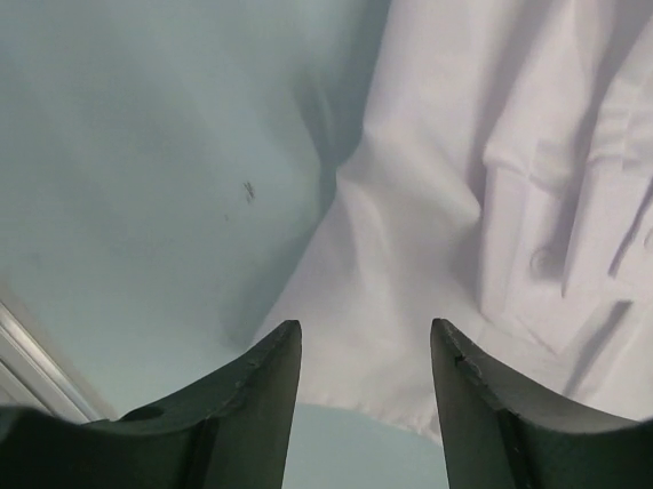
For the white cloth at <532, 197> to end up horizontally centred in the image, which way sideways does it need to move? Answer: Left.
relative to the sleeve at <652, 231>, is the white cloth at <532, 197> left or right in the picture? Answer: Left.
